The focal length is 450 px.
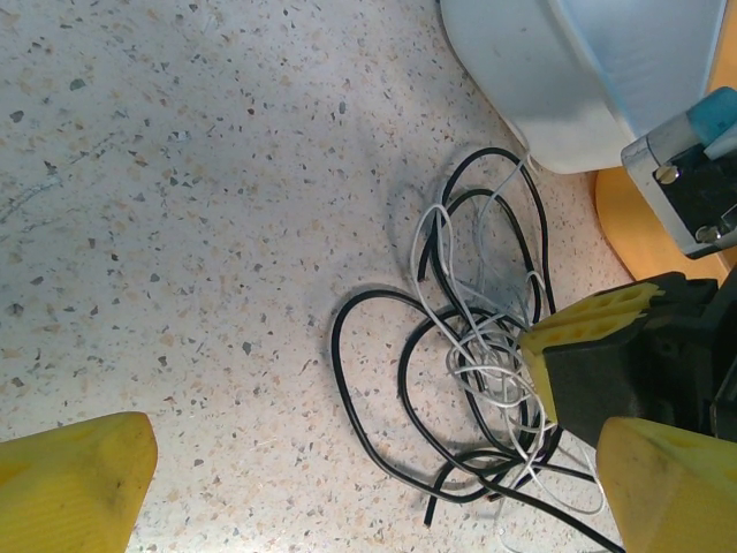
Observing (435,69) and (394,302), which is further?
(435,69)

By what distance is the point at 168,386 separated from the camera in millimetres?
142

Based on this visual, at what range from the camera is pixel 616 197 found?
0.933 feet

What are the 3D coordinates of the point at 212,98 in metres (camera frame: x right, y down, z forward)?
(-0.054, -0.062, 0.155)

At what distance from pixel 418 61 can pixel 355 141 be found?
60mm

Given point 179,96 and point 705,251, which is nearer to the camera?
point 705,251

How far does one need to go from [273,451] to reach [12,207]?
11.1 cm

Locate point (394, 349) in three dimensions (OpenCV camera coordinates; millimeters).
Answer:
(11, 32, 196)

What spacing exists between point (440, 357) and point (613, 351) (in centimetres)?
8.0

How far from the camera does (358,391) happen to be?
0.184m

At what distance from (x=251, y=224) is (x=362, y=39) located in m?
0.100

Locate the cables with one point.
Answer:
(392,380)

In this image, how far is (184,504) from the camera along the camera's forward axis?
0.143 meters

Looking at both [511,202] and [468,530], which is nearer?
[468,530]

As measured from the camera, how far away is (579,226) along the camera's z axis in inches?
11.53

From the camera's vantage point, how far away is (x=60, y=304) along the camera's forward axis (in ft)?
0.415

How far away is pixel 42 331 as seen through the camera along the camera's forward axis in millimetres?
124

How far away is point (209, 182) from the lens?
0.503 feet
